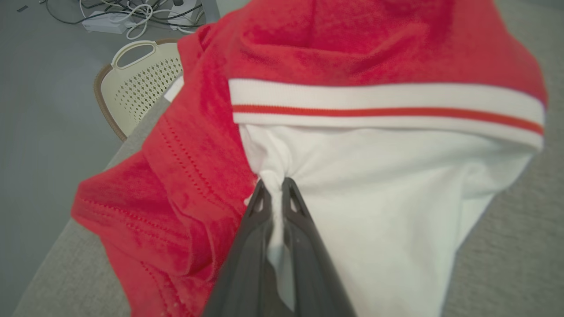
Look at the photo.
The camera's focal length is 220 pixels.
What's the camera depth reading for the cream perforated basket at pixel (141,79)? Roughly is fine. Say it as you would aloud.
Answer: fifty-six centimetres
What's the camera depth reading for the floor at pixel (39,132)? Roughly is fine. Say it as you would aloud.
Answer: sixty-six centimetres
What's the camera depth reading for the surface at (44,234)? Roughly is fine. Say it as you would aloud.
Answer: fifty-two centimetres
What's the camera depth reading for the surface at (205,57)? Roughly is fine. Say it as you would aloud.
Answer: eleven centimetres
